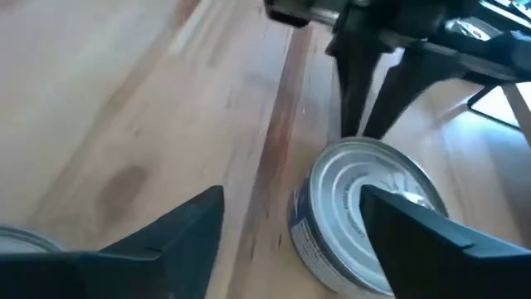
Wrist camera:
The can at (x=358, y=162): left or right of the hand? right
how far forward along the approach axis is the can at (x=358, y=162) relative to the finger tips approx. 45 mm
